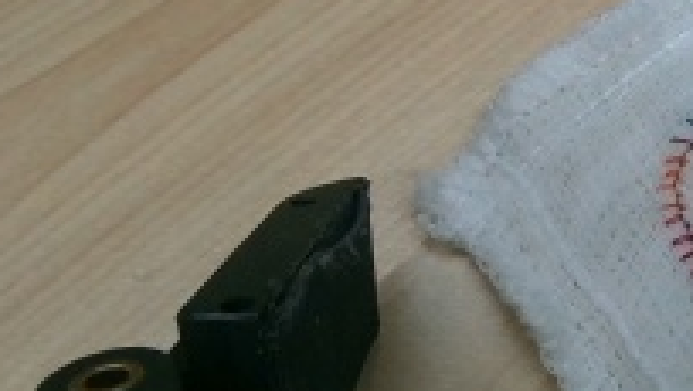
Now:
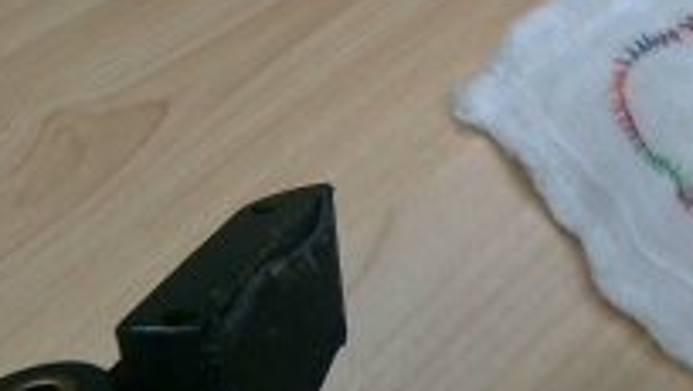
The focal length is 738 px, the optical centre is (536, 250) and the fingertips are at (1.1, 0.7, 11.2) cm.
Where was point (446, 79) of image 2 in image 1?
[393, 157]
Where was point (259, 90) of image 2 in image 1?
[108, 165]
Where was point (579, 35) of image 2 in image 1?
[613, 94]
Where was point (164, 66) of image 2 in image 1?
out of view
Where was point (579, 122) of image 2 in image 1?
[613, 245]
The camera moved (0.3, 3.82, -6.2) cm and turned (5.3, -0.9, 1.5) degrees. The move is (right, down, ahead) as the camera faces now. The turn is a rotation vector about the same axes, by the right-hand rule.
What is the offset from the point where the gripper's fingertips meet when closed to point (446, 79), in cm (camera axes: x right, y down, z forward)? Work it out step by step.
Match in image 1: (393, 157)
Lens distortion: small
Corrected for the turn = (393, 157) rotated by (-5.3, 0.9, -1.5) degrees = (404, 229)
Shift in y = 229 - 79 = 150 px
Pixels from centre = 229 - 250 = -21 px
Depth = (focal length * move down - pixels from centre * move ahead) / shift = (738 * 3.82 - (-21) * (-6.2)) / 150 = (2819.16 - 130.2) / 150 = 2688.96 / 150 = 17.9 cm
Right of the camera = (x - centre x) * depth / focal length = (446 - 536) * 17.9 / 738 = -2.2 cm
Down from the camera = (y - centre y) * depth / focal length = (79 - 250) * 17.9 / 738 = -4.1 cm
Offset = (right, down, depth) - fingertips = (-2.2, -4.1, 17.9) - (1.1, 0.7, 11.2) = (-3.3, -4.8, 6.7) cm
If I closed now, would that point be between the fingertips? no
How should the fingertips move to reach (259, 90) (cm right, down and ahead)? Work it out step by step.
Match in image 1: (108, 165)
Lens distortion: small
Corrected for the turn = (108, 165) rotated by (-5.3, 0.9, -1.5) degrees = (125, 245)
Shift in y = 245 - 90 = 155 px
Pixels from centre = 245 - 250 = -5 px
Depth = (focal length * move down - pixels from centre * move ahead) / shift = (738 * 3.82 - (-5) * (-6.2)) / 155 = (2819.16 - 31) / 155 = 2788.16 / 155 = 18.0 cm
Right of the camera = (x - centre x) * depth / focal length = (259 - 536) * 18.0 / 738 = -6.8 cm
Down from the camera = (y - centre y) * depth / focal length = (90 - 250) * 18.0 / 738 = -3.9 cm
Offset = (right, down, depth) - fingertips = (-6.8, -3.9, 18.0) - (1.1, 0.7, 11.2) = (-7.9, -4.6, 6.8) cm
If I closed now, would that point be between the fingertips? no
